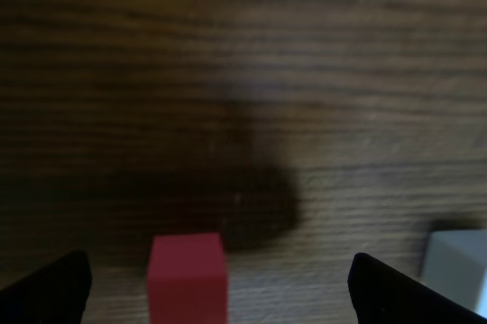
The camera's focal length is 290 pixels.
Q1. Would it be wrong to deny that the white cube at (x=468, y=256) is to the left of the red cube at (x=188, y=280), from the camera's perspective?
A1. No

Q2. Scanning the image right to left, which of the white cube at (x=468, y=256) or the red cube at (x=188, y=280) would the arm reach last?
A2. The red cube

